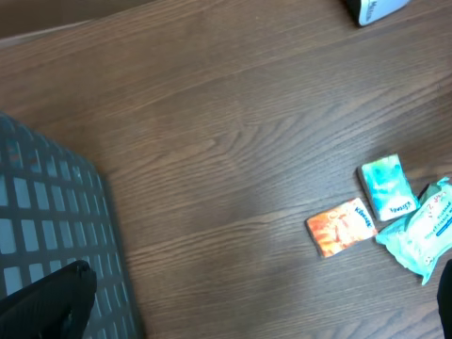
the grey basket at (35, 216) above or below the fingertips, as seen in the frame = Above
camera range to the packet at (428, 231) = 367 millimeters
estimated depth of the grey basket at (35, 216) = 255 millimeters
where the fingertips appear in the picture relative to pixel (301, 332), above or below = Above
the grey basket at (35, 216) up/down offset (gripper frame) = Down 75 millimeters
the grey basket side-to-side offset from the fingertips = Left 186 millimeters
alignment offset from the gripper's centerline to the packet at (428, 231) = Right 207 millimeters, down 155 millimeters
